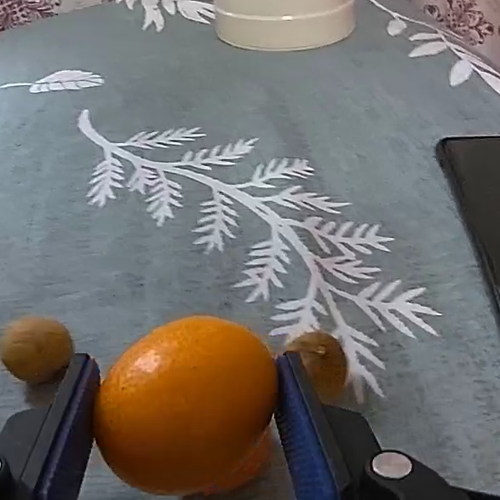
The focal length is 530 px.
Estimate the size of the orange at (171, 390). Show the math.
Actual size: about 3.4 cm
Edge pixels: (129, 348), (242, 461)
Apparent size = sqrt((242 - 129)^2 + (461 - 348)^2) = 160 px
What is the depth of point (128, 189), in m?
0.285
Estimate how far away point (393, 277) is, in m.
0.206
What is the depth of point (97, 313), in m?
0.223
